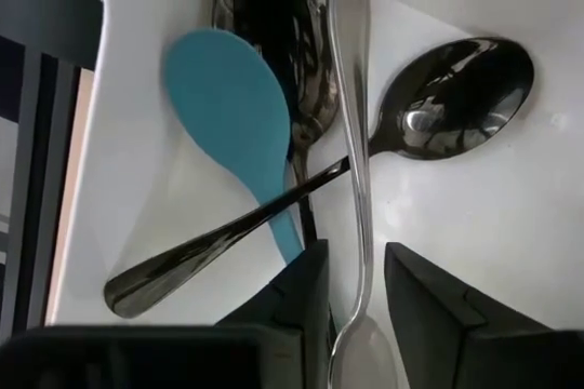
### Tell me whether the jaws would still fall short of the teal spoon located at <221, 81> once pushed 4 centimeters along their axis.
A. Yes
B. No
B

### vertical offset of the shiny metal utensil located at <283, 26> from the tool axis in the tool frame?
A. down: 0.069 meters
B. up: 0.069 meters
B

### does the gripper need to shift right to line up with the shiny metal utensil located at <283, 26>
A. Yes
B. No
B

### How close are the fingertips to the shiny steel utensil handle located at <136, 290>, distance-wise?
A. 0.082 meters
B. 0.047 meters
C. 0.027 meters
A

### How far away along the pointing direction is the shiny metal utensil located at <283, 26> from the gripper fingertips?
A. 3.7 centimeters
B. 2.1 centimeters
A

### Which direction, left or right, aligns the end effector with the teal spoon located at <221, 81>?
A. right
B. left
B

